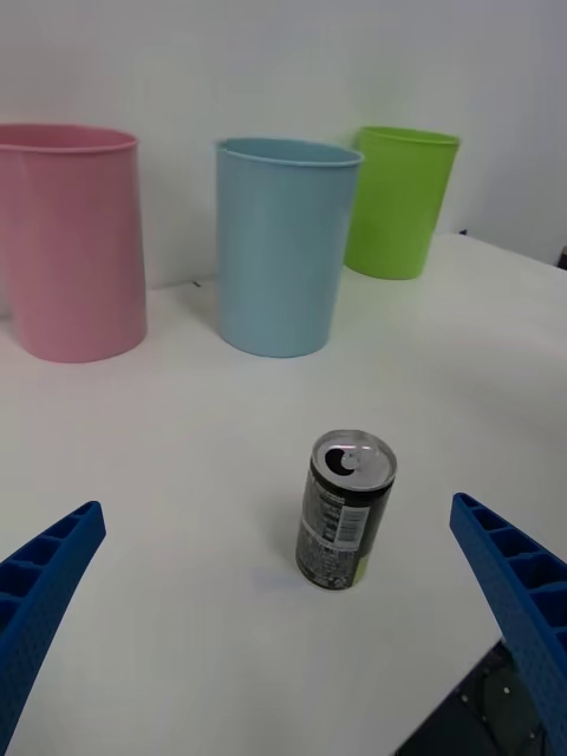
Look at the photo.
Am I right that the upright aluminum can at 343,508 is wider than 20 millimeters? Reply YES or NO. YES
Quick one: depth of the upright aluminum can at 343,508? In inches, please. Around 10.7 inches.
